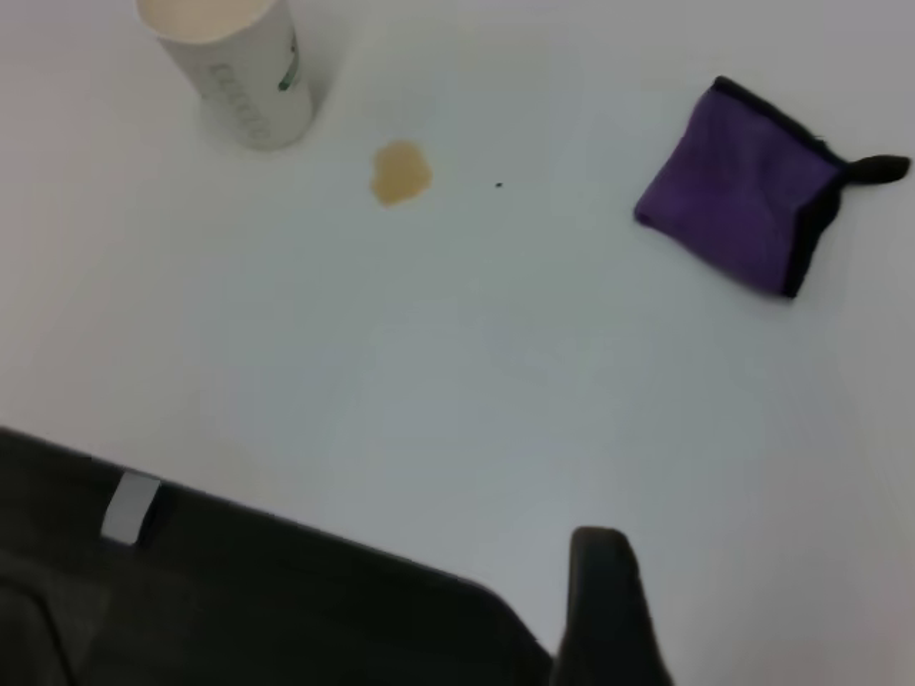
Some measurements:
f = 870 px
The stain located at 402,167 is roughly 38 mm across.
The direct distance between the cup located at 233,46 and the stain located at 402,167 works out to 131 mm.
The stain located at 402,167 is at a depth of 565 mm.
